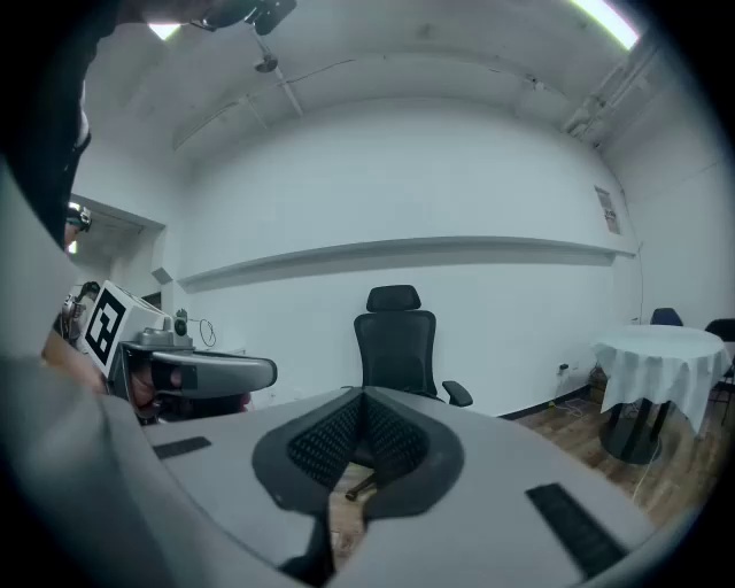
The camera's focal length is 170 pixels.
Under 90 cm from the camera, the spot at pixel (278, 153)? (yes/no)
No.
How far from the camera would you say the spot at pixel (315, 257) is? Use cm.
120.1 cm.
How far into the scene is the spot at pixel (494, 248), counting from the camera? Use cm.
107.5 cm.
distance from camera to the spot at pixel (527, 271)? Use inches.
40.6 in.
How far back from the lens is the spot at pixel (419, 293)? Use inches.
44.1 in.
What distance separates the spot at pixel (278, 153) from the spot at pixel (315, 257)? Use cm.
107.3 cm.
